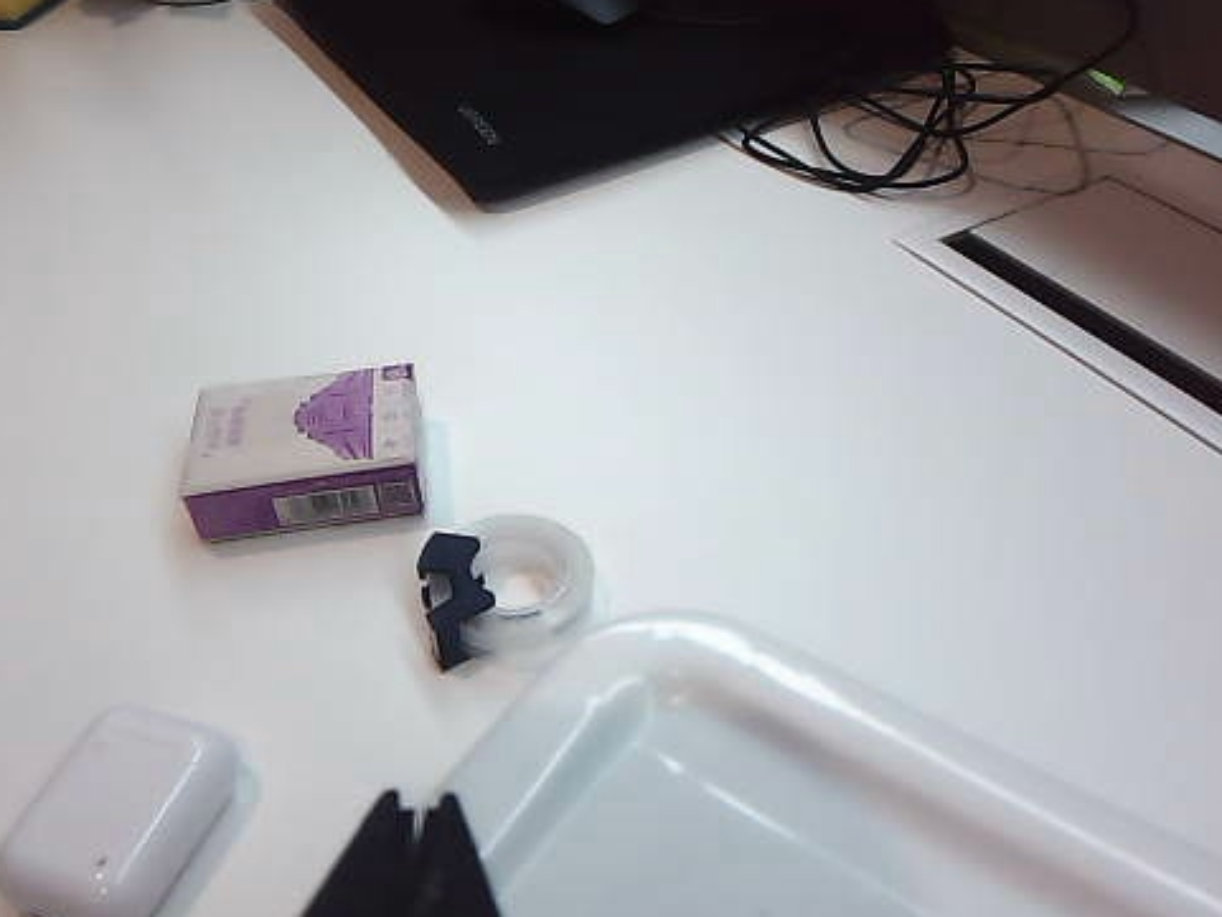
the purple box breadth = 7.6 cm
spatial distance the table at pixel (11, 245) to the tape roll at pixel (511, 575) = 33.6 cm
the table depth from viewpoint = 54.3 cm
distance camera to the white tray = 26.7 cm
